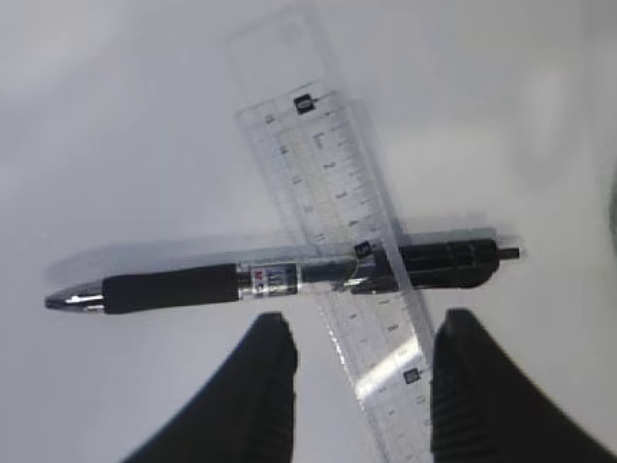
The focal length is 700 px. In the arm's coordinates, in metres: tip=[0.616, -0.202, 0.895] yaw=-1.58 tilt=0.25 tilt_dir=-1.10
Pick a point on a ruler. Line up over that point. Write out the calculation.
Ruler: at (301, 131)
Where the gripper would land: (283, 176)
Error right in the image ≈ 0.005 m
Error up in the image ≈ 0.014 m
Image right, in the arm's axes = (cos(yaw), sin(yaw)) = (cos(-1.58), sin(-1.58)) = (-0.009, -1.000)
Image up, in the arm's axes = (-sin(yaw), cos(yaw)) = (1.000, -0.009)
Move = error right · image right + error up · image up = 0.005 · (-0.009, -1.000) + 0.014 · (1.000, -0.009) = (0.014, -0.005) m
Target = tip + move = (0.616, -0.202) + (0.014, -0.005) = (0.630, -0.207) m
Distance to move = √(0.014² + (-0.005)²) = 0.015 m
Already lined up (within 0.02 m)? 0.015 < 0.02, so yes
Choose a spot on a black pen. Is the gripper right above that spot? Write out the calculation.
Black pen: at (468, 262)
Where the gripper would land: (283, 176)
Error right in the image ≈ 0.059 m
Error up in the image ≈ -0.033 m
Image right, in the arm's axes = (cos(yaw), sin(yaw)) = (cos(-1.58), sin(-1.58)) = (-0.009, -1.000)
Image up, in the arm's axes = (-sin(yaw), cos(yaw)) = (1.000, -0.009)
Move = error right · image right + error up · image up = 0.059 · (-0.009, -1.000) + (-0.033) · (1.000, -0.009) = (-0.034, -0.059) m
Target = tip + move = (0.616, -0.202) + (-0.034, -0.059) = (0.582, -0.261) m
Distance to move = √((-0.034)² + (-0.059)²) = 0.068 m
Lined up (within 0.02 m)? 0.068 ≥ 0.02, so no
